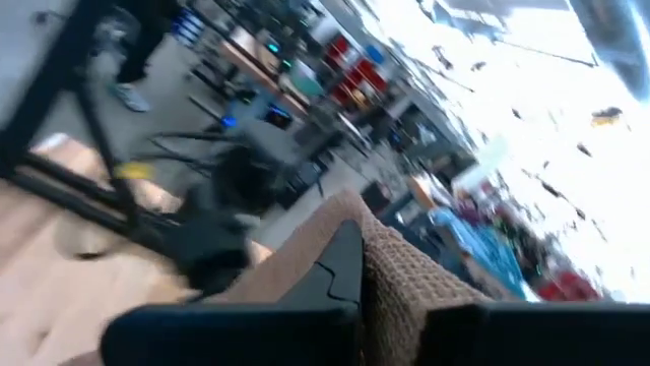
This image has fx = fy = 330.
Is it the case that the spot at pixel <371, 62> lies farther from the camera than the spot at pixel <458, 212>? Yes.
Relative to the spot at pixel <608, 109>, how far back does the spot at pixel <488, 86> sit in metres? About 0.94 m.
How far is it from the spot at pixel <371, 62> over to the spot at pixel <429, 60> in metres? About 0.80 m.
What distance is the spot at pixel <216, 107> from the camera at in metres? About 3.26 m.
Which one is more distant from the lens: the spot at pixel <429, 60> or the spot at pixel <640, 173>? The spot at pixel <429, 60>.
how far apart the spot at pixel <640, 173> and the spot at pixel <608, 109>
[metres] About 0.69 m.
